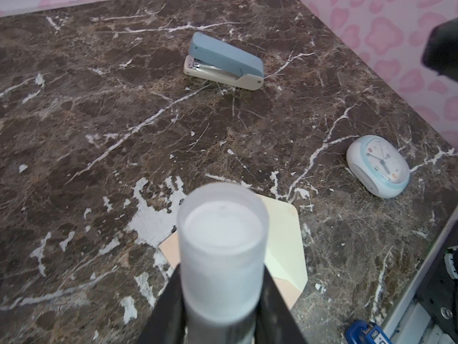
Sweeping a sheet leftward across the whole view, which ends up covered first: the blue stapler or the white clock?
the white clock
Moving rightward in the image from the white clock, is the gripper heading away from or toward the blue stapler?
away from
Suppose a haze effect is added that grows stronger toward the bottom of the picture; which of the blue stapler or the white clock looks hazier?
the white clock
